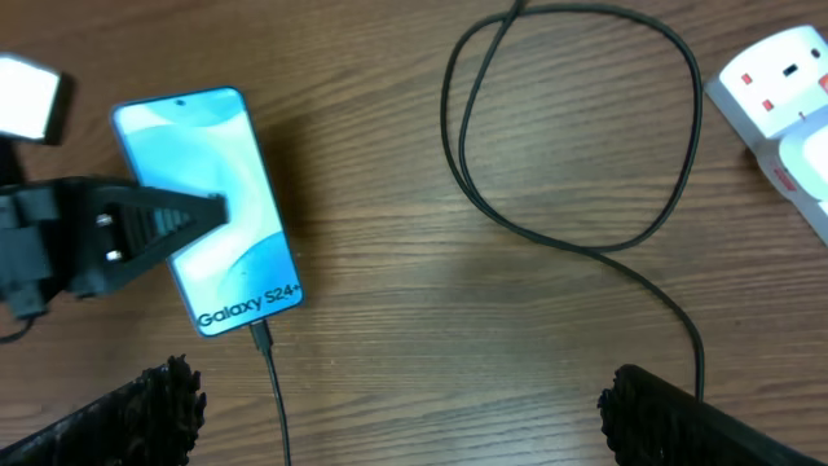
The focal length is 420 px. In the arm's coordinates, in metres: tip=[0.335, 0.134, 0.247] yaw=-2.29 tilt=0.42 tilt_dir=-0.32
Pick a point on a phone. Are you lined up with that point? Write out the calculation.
Phone: at (185, 133)
Spot straight below the gripper: (464, 260)
Offset right in the image ≈ -0.169 m
Offset up in the image ≈ 0.087 m
Image right, in the arm's axes = (cos(yaw), sin(yaw)) = (cos(-2.29), sin(-2.29)) = (-0.659, -0.752)
Image up, in the arm's axes = (-sin(yaw), cos(yaw)) = (0.752, -0.659)
Move = offset right · image right + offset up · image up = -0.169 · (-0.659, -0.752) + 0.087 · (0.752, -0.659) = (0.177, 0.070) m
Target = tip + move = (0.335, 0.134) + (0.177, 0.070) = (0.512, 0.204) m
Distance to move = √(0.177² + 0.070²) = 0.190 m
Lined up (within 0.02 m)? 0.190 ≥ 0.02, so no
